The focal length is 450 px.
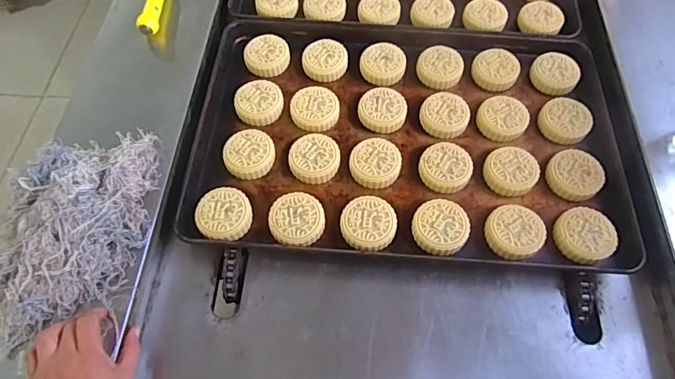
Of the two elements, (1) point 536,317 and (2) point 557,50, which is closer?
(1) point 536,317

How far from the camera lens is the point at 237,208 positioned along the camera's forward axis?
1.957ft

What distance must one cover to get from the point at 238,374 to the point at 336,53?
0.491m

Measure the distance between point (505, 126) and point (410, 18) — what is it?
26.9cm

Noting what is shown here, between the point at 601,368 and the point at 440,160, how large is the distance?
321mm

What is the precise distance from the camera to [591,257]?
57.2cm

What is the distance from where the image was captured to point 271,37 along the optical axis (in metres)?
0.738

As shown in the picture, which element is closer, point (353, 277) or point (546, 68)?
point (353, 277)

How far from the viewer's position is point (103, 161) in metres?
0.581

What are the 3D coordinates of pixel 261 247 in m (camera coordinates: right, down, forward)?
(-0.097, 0.074, 0.583)

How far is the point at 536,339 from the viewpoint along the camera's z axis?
559 mm

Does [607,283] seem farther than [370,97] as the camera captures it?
No

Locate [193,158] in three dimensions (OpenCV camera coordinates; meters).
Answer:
(-0.200, -0.043, 0.629)

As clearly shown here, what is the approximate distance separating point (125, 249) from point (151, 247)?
34 mm

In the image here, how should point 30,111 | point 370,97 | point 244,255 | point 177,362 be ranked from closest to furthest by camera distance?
point 177,362 → point 244,255 → point 370,97 → point 30,111

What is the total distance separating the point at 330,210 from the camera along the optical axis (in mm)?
620

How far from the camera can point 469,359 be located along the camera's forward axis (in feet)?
1.793

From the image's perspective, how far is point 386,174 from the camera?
0.625 m

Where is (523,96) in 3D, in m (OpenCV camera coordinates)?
(0.293, -0.146, 0.711)

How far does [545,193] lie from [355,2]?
1.545 feet

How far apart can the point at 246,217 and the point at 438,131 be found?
0.305 m

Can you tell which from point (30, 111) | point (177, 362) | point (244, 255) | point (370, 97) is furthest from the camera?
point (30, 111)

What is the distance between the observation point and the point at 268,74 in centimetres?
72.1
